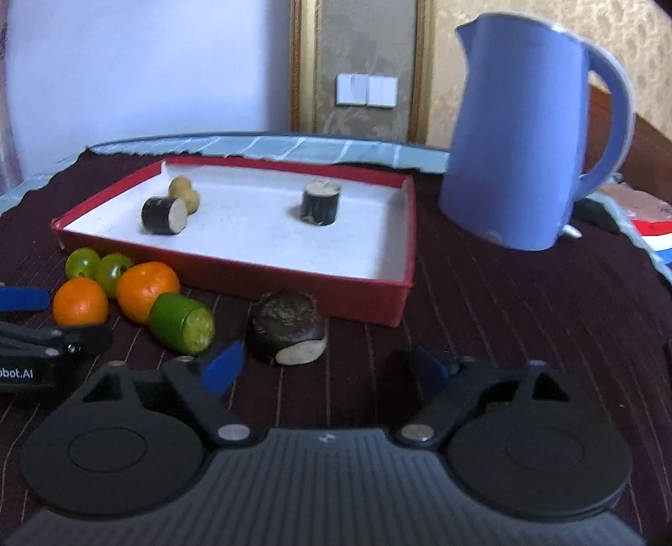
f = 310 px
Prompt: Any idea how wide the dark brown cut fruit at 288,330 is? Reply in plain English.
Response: Around 39 mm, I'd say.

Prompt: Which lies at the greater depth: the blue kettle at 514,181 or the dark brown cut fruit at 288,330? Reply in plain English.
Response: Probably the blue kettle.

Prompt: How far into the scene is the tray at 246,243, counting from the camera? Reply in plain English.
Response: The depth is 254 mm.

